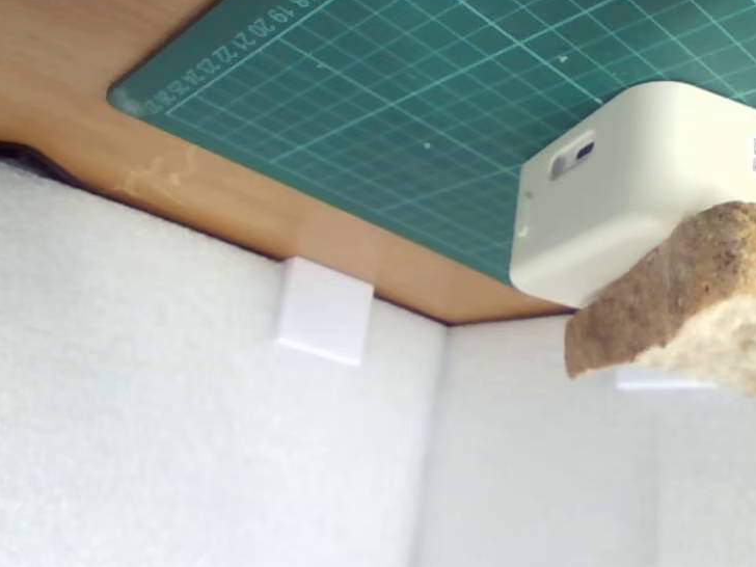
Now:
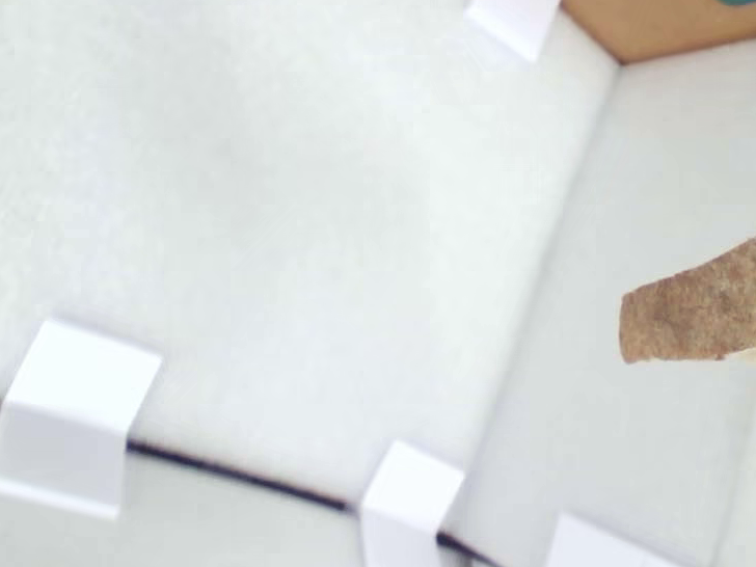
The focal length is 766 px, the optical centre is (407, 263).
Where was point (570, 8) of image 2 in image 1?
[385, 295]
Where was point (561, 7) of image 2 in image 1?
[375, 297]
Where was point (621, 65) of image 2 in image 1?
[448, 329]
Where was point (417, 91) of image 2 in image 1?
[237, 438]
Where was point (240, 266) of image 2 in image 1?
out of view
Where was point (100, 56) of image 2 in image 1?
out of view
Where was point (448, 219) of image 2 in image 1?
[296, 562]
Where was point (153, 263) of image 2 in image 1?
out of view
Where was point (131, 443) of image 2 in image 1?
out of view
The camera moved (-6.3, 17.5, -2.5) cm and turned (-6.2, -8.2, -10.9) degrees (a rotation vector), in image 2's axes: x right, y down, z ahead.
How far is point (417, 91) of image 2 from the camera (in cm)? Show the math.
In image 1: (237, 438)
Lens distortion: small
Without the rotation = (237, 438) rotated by (6.2, 8.2, 10.9) degrees = (330, 326)
Shift in y = 326 − 91 = 235 px
Pixels from centre = 326 − 263 = 63 px
Depth = (focal length × move down − pixels from centre × move ahead) ÷ shift = (766 × 17.5 − 63 × (-2.5)) ÷ 235 = (13405 − (-157.5)) ÷ 235 = 13562.5 ÷ 235 = 57.7 cm
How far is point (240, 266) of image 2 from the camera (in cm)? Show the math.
In image 1: out of view, so can't triangulate
Estimated depth ≈ 51.9 cm
